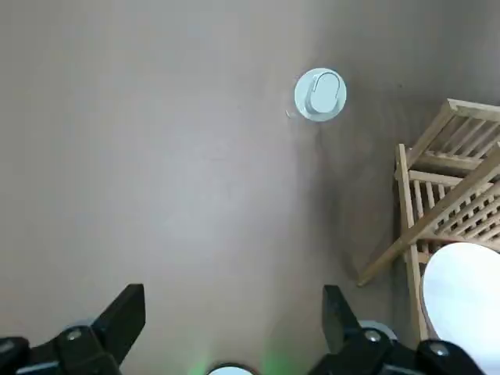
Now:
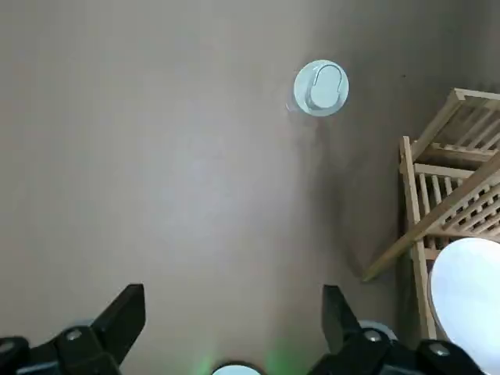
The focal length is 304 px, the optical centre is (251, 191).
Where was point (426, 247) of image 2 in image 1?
[419, 251]
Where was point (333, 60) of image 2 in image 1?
[332, 68]
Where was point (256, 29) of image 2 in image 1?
[259, 37]
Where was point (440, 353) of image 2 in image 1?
on the gripper
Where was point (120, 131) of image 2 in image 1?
[124, 133]
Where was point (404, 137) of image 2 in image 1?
[400, 145]
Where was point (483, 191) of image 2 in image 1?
[474, 194]
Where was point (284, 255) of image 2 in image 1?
[282, 257]
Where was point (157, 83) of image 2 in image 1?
[161, 87]
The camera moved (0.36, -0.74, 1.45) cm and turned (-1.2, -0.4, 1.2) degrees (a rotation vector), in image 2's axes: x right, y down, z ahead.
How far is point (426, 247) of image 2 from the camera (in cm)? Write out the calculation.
Match in image 1: (419, 251)
Lens distortion: small
With the camera's turn undone = (419, 251) rotated by (1.2, 0.4, -1.2) degrees = (422, 241)
Shift in y = 241 - 247 = -6 px, too small to triangulate
Depth by eye ~ 47.4 cm
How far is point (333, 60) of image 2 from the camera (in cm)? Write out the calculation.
Match in image 1: (332, 68)
Lens distortion: small
With the camera's turn undone = (332, 68) rotated by (1.2, 0.4, -1.2) degrees = (332, 59)
Shift in x = 332 - 333 = -1 px, too small to triangulate
Depth by eye ~ 53.4 cm
